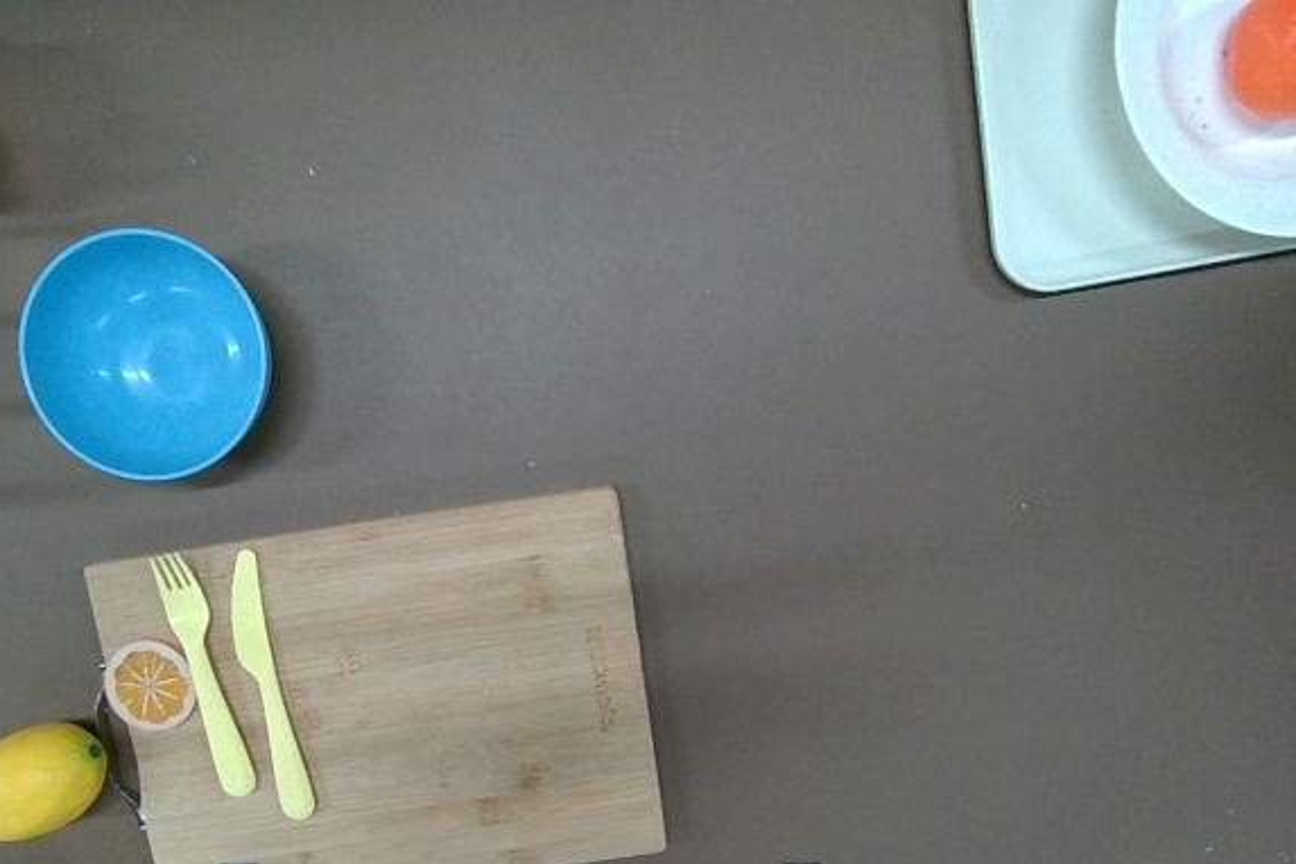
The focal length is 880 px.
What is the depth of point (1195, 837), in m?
0.578
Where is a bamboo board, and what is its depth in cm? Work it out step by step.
Pixel: (381, 693)
Edges: (105, 745), (641, 669)
Apparent span = sqrt((641 - 105)^2 + (745 - 669)^2) = 541 px
True span: about 34.5 cm
Depth = focal length * true span / apparent span = 880 * 34.5 / 541 = 56.1 cm
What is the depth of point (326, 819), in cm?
55.9
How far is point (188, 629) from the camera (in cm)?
53.3
